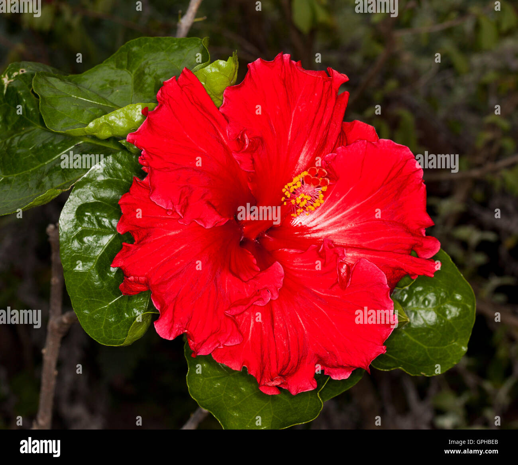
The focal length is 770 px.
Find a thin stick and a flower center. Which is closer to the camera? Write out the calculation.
Thin stick: at (53, 335), depth ≈ 39.1 cm
Flower center: at (290, 205), depth ≈ 30.9 cm
Depths: 30.9 < 39.1
Answer: flower center
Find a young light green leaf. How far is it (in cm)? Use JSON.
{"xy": [115, 81], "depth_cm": 33.9}
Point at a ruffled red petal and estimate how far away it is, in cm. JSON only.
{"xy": [312, 322], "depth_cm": 29.3}
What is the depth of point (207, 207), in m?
0.285
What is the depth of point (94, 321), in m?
0.309
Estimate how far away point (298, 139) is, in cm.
30.5
